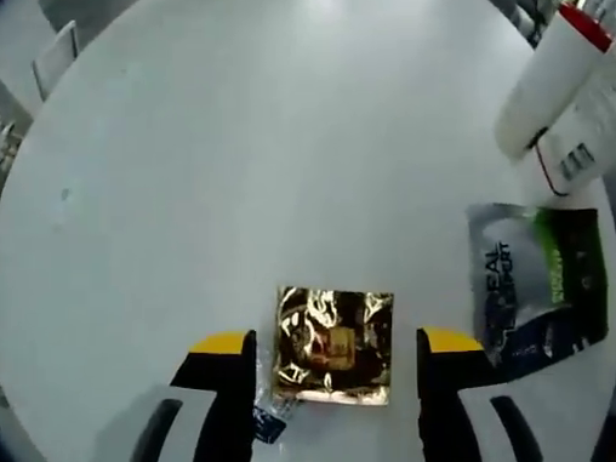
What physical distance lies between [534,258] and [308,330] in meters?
0.151

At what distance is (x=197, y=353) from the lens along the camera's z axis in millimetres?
83

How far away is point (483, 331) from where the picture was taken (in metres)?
0.116

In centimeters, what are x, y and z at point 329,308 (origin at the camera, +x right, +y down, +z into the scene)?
(1.0, 3.9, 12.6)

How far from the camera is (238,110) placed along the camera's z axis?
0.185 m

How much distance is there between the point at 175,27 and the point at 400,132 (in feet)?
1.355

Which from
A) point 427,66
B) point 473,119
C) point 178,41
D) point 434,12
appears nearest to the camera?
point 473,119

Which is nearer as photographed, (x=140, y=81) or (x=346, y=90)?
(x=346, y=90)

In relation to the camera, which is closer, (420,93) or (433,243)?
(433,243)

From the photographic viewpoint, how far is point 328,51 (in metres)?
0.199

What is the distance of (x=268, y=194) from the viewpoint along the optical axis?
0.158 metres

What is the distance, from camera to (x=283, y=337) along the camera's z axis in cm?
12.4

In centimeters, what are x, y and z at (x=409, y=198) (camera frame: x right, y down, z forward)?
(6.1, -2.0, 14.6)

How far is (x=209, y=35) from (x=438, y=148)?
1.009 feet

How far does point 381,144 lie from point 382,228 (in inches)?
2.32

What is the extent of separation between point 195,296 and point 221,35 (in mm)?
297

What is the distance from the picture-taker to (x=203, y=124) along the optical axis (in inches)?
7.30

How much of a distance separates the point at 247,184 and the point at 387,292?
0.352ft

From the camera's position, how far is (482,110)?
0.161 meters

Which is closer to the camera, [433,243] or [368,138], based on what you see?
[433,243]

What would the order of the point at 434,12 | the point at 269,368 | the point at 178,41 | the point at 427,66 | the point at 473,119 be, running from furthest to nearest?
1. the point at 178,41
2. the point at 434,12
3. the point at 427,66
4. the point at 473,119
5. the point at 269,368

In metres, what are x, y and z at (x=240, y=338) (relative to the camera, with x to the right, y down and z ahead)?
(-0.027, 0.042, 0.092)

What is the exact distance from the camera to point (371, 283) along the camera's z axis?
13.5 centimetres
